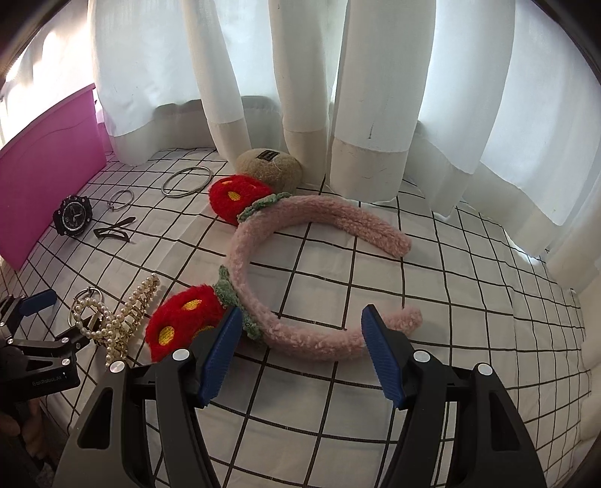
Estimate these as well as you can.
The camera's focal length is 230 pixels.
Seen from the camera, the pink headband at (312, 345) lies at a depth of 5.0 in.
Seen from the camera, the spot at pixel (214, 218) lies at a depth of 8.8 in.
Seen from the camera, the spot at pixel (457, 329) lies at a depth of 6.2 in.
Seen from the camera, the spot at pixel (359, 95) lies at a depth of 6.4 in.
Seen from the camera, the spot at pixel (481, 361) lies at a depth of 5.3 in.
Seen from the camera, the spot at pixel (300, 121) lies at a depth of 8.1 in.
